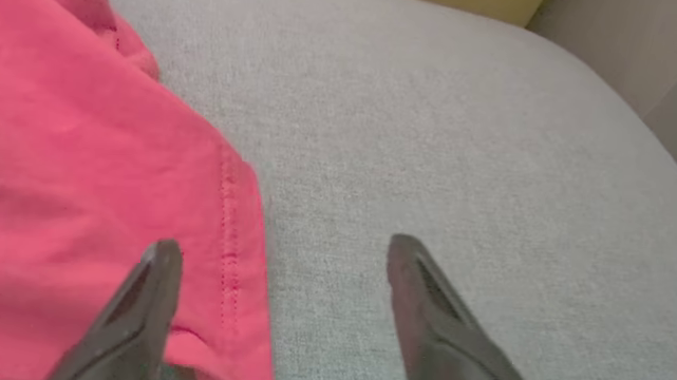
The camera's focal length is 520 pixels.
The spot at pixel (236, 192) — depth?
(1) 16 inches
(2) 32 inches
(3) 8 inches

(3)

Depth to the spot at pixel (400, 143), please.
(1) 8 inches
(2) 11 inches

(2)

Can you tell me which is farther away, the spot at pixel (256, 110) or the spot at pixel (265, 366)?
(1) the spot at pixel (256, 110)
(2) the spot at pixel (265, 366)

(1)

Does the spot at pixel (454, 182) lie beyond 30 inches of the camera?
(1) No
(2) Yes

(1)

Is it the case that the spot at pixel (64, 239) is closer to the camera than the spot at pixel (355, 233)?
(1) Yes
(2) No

(1)

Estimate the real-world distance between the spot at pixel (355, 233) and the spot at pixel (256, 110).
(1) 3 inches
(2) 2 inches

(1)

